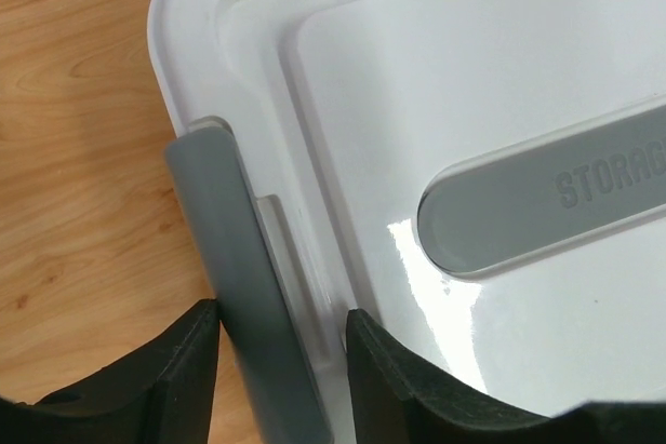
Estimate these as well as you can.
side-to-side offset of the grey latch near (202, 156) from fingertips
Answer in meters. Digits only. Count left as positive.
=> +0.024
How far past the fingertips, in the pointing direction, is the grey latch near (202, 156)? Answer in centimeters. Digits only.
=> 2.8
